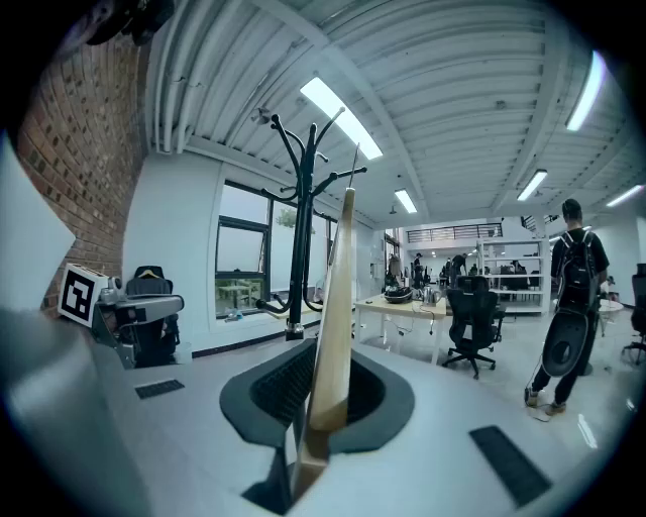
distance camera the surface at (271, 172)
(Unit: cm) Looks like 227.7 cm.
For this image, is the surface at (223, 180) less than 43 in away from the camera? no
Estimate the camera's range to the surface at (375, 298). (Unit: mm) Looks like 2014 mm.
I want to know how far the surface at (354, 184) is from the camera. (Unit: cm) Around 288.1 cm.
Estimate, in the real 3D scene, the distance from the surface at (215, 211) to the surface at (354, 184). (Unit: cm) They're about 254.0 cm apart.
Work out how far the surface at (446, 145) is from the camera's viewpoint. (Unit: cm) Around 149.2 cm.
